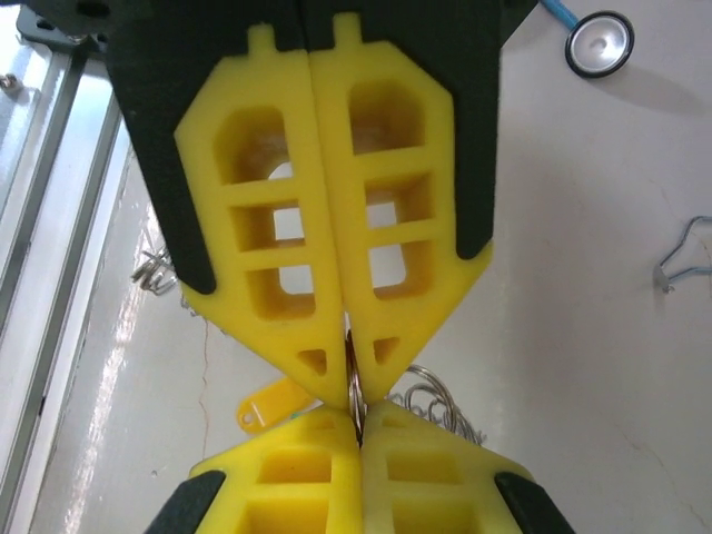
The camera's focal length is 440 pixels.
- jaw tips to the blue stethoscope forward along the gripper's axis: 29.4 centimeters
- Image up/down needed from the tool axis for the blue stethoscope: up
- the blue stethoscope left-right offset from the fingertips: right 17.9 centimeters
